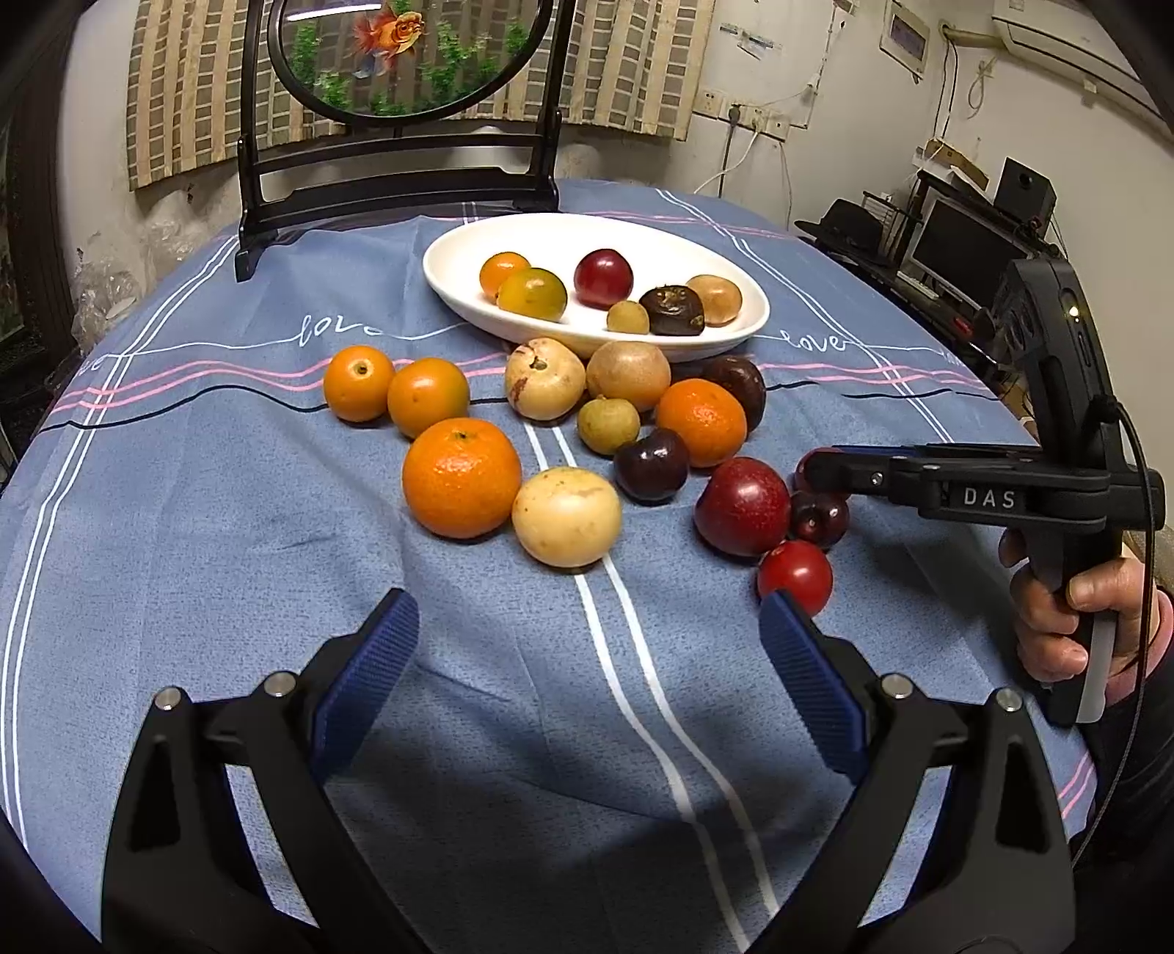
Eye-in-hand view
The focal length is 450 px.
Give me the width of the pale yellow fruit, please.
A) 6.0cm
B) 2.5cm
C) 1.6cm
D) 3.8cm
D)

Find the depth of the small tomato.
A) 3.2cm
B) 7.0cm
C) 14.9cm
C)

